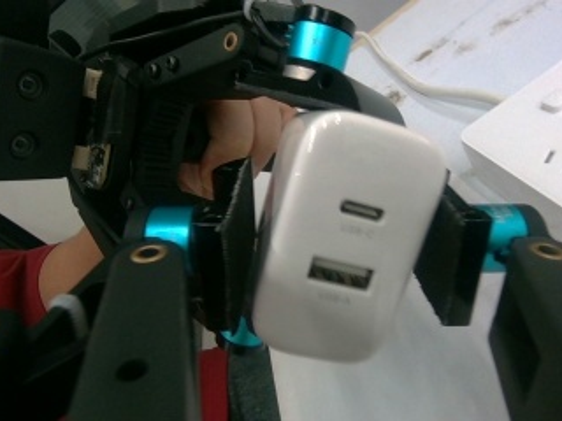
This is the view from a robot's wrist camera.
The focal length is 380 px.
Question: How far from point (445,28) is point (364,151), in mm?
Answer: Around 367 millimeters.

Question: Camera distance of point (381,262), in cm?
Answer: Around 9.4 centimeters.

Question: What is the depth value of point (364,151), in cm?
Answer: Around 8.7 centimeters.

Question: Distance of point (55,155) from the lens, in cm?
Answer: Around 13.9 centimeters.

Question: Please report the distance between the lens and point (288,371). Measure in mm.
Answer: Around 211 millimeters.

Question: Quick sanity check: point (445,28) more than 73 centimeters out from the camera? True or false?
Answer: False.

